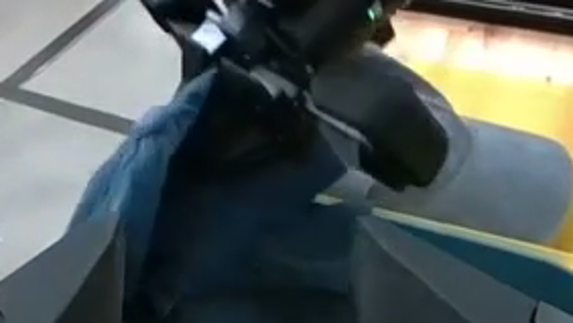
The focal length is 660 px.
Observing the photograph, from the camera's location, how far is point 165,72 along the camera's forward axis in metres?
2.255

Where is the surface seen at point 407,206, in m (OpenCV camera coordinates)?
(0.082, 0.031, 0.478)

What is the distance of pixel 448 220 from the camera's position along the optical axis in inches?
18.95

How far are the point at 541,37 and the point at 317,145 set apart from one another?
20.53 inches

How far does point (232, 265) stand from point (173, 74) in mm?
1991

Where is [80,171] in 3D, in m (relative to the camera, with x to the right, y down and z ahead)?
(-0.600, 0.030, 1.853)

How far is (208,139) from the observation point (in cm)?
30.2

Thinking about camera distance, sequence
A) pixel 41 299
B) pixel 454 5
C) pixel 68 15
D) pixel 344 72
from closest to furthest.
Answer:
1. pixel 41 299
2. pixel 344 72
3. pixel 454 5
4. pixel 68 15

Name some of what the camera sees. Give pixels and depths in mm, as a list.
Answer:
- hat (494, 181): 494 mm

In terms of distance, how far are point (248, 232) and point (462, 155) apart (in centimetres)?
23.5

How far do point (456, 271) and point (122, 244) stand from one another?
4.9cm

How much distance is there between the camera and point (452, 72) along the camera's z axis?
683 mm

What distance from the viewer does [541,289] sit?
1.165 ft

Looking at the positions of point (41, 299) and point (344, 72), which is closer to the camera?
point (41, 299)

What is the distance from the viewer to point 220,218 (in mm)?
311

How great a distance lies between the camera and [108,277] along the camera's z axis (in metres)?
0.087

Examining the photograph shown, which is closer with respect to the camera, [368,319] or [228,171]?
[368,319]

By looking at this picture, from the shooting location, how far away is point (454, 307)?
78mm
